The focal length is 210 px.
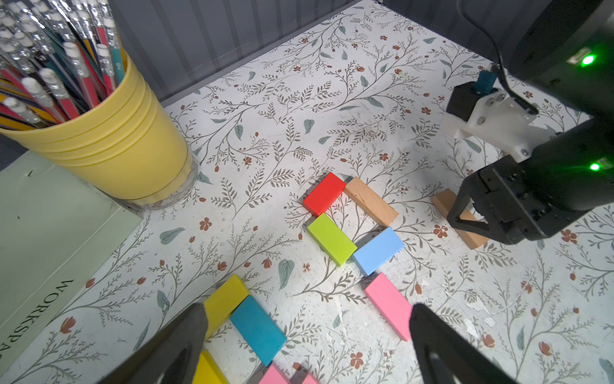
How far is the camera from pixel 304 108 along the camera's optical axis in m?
0.39

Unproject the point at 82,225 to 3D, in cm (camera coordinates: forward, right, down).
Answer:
(25.1, -26.2, 3.8)

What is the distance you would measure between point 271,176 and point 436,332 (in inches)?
10.89

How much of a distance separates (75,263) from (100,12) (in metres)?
0.24

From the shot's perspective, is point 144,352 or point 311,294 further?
point 311,294

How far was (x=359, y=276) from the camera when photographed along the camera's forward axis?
0.26 metres

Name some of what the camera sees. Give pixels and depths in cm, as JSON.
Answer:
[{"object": "pink block", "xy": [389, 306], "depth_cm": 23.4}, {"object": "teal block", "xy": [258, 328], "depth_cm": 22.7}, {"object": "yellow block", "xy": [226, 301], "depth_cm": 23.9}]

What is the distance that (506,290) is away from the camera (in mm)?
254

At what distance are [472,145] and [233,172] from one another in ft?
1.26

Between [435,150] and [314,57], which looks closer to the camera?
[435,150]

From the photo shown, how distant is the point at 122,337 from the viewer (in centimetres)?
23.7

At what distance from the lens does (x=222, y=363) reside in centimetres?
22.6

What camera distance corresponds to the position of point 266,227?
0.954 feet

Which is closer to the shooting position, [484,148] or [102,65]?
[102,65]

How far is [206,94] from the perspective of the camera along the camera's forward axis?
405 mm

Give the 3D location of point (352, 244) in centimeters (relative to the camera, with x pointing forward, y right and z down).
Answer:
(26.4, 5.6, 6.2)

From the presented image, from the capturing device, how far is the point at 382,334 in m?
0.24

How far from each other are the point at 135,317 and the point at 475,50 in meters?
0.79
